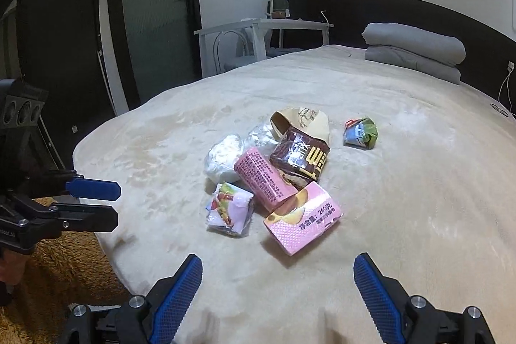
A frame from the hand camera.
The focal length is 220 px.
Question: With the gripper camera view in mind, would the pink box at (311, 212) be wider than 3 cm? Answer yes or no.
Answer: Yes

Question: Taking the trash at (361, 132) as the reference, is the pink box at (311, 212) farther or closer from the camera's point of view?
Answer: Closer

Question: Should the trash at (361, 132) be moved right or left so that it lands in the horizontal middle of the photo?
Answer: Left

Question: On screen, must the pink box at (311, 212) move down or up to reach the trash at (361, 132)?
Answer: Up

